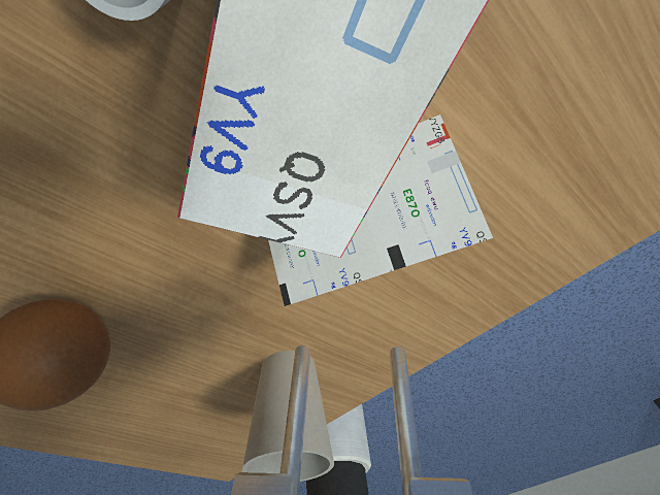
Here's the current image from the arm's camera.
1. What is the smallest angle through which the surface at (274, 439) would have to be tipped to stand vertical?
7 deg.
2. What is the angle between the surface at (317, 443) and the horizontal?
83 deg.
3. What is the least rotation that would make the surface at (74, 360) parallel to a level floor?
63 deg.
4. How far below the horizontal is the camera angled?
48 deg.
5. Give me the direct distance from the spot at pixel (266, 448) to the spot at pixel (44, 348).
146 mm.
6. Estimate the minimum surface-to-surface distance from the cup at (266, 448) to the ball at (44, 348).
108 mm.
